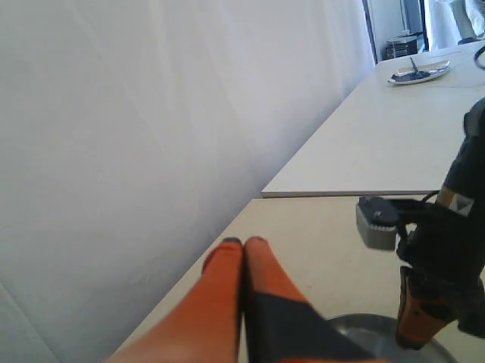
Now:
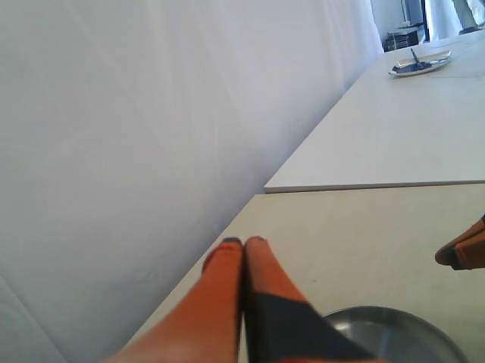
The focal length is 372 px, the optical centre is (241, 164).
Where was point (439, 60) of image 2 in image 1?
[437, 70]
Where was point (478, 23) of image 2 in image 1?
[477, 33]
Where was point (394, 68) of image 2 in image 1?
[393, 76]
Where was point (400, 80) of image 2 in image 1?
[399, 88]
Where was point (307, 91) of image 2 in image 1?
[306, 97]
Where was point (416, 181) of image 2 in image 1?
[413, 190]
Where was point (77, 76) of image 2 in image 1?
[78, 77]
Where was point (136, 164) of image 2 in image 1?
[135, 166]
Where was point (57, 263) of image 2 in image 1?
[52, 263]
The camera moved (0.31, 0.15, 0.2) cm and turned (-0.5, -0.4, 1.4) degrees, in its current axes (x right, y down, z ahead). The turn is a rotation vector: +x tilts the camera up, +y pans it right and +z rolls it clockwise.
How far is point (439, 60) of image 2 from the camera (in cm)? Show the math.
Same point in image 1: (437, 70)
Lens distortion: small
Without the rotation = (437, 70) rotated by (0.5, 0.4, -1.4) degrees = (438, 61)
Parallax in x = 438 - 439 = -1 px, too small to triangulate
Depth: about 158.3 cm
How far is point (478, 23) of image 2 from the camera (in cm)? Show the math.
Same point in image 1: (477, 33)
Lens distortion: small
Without the rotation = (477, 33) rotated by (0.5, 0.4, -1.4) degrees = (478, 23)
Parallax in x = 478 - 478 = 0 px, too small to triangulate
Depth: about 253.0 cm
